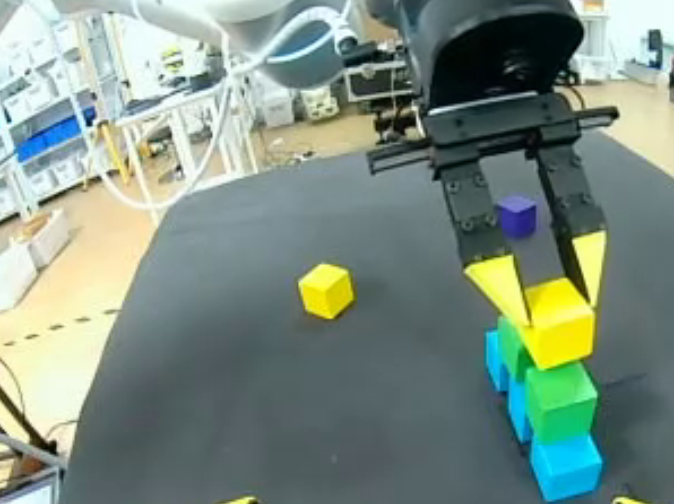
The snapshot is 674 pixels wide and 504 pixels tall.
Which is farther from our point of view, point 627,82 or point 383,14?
point 627,82

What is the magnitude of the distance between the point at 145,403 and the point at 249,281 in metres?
0.163

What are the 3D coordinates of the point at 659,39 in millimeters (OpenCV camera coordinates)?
(2930, -2294, 3600)

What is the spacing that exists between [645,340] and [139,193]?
341.8 cm

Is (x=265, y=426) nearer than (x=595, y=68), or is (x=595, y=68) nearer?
(x=265, y=426)

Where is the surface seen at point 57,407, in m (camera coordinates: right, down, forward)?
(-1.073, 0.499, 1.494)

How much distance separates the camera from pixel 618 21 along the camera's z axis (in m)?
3.723

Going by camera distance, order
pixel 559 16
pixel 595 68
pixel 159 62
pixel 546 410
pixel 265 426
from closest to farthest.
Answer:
pixel 559 16, pixel 546 410, pixel 265 426, pixel 159 62, pixel 595 68

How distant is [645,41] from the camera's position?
12.225 ft

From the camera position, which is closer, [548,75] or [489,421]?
[548,75]

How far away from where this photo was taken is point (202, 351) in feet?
1.291

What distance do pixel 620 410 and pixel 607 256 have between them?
184mm

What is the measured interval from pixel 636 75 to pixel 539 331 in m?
4.786

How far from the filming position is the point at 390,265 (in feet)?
1.443

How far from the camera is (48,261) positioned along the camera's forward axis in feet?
8.852

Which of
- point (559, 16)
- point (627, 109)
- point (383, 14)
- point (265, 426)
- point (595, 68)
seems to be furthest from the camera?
point (595, 68)

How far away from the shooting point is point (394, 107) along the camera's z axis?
11.031 feet

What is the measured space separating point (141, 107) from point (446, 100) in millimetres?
2173

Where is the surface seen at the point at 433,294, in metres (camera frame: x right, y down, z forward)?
(0.079, 0.035, 0.389)

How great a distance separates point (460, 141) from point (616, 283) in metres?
0.231

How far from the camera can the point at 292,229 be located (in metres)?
0.547

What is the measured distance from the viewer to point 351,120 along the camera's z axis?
3505 millimetres

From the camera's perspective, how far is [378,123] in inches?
117.26
